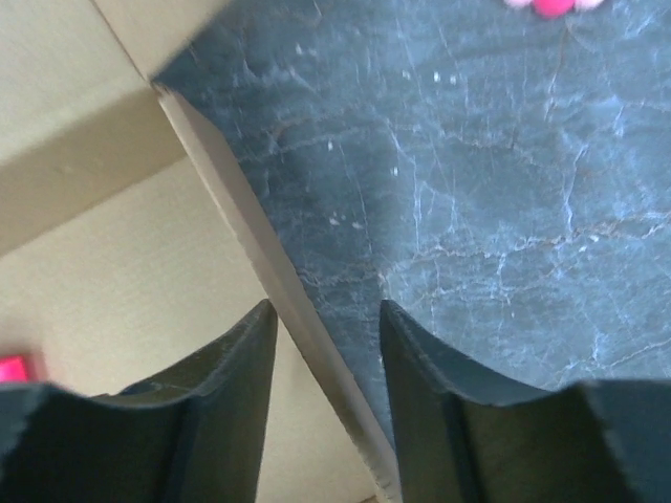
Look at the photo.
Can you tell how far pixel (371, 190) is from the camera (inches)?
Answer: 7 in
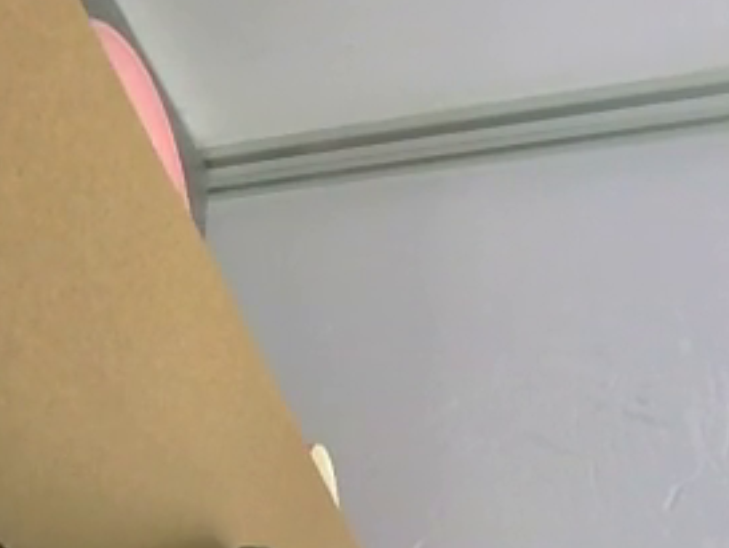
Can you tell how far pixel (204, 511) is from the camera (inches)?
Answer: 5 in
